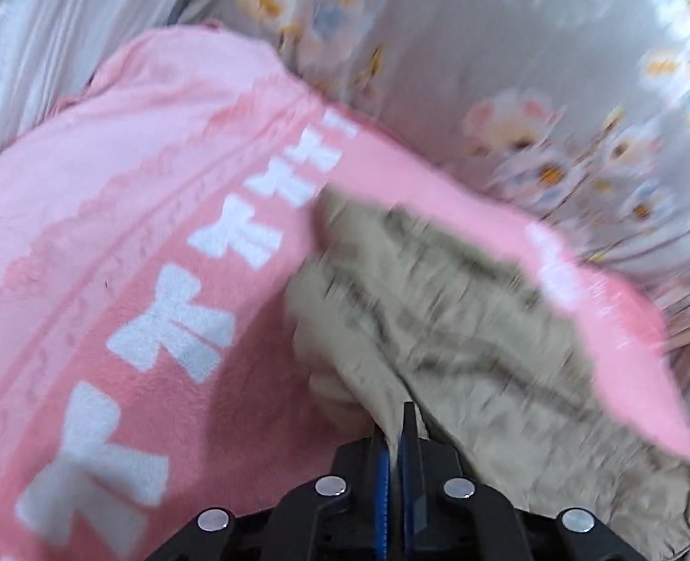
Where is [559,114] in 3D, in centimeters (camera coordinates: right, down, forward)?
(44.3, -37.0, 66.8)

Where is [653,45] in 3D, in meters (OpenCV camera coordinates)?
(0.609, -0.520, 0.481)

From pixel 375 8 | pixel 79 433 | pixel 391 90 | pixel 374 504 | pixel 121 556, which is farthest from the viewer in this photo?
pixel 391 90

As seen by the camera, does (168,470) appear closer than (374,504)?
No

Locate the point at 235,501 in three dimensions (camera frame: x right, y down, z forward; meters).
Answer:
(-0.081, 0.150, 0.225)

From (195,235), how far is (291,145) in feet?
1.046

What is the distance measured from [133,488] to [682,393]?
4.919 feet

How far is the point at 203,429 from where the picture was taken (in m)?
0.253

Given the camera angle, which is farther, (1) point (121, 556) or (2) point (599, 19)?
(2) point (599, 19)

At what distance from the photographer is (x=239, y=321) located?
1.123 ft

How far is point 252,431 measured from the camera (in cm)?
27.1

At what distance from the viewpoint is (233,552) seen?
0.184ft

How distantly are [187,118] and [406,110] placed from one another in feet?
1.532

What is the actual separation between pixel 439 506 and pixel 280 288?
344 millimetres

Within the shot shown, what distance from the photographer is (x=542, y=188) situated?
84.2 centimetres

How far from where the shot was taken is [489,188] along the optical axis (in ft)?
2.873

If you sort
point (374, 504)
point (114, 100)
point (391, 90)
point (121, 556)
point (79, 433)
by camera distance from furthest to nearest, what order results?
point (391, 90), point (114, 100), point (79, 433), point (121, 556), point (374, 504)

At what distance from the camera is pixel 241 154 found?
55.5 centimetres

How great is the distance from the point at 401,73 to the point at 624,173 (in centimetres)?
59.9

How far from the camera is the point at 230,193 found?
0.470 metres

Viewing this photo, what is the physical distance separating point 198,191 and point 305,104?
1.279 ft

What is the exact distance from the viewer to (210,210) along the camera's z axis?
1.415 ft

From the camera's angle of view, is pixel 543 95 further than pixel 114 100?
Yes
